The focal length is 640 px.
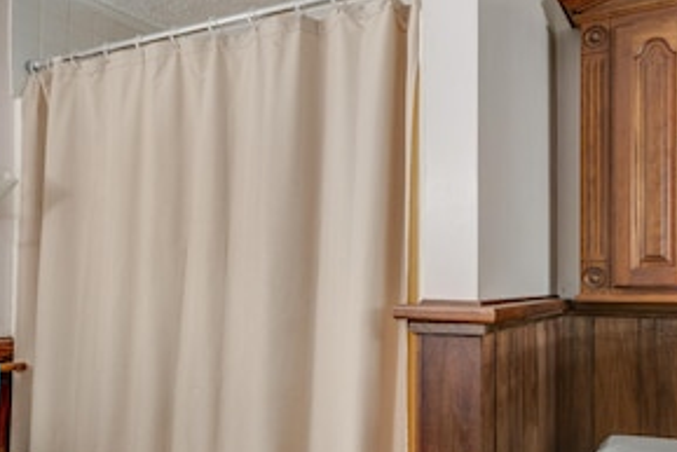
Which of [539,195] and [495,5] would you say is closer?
[495,5]

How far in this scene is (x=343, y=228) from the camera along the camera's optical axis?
162cm

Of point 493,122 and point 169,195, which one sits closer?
point 493,122

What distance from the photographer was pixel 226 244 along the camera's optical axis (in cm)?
181

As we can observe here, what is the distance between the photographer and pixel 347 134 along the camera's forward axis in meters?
1.65

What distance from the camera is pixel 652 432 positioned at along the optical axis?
5.94ft

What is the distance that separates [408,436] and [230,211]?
0.78m

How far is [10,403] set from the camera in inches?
83.1

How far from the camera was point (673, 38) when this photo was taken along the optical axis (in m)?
1.83

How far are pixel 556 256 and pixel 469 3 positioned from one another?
35.9 inches

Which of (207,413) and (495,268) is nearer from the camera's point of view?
(495,268)

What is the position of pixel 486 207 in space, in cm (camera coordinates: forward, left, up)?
(136, -31, 3)

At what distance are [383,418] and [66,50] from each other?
1723 millimetres

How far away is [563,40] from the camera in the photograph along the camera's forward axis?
205 cm

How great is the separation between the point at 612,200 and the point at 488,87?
72 cm

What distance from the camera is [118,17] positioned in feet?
8.26

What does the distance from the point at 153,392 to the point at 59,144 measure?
87 centimetres

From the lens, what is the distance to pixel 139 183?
1.96 metres

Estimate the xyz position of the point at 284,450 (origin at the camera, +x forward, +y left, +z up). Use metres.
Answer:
(1.63, 0.14, -0.59)

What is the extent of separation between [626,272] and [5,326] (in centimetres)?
198

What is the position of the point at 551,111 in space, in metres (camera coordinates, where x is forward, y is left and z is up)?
(1.99, -0.65, 0.34)
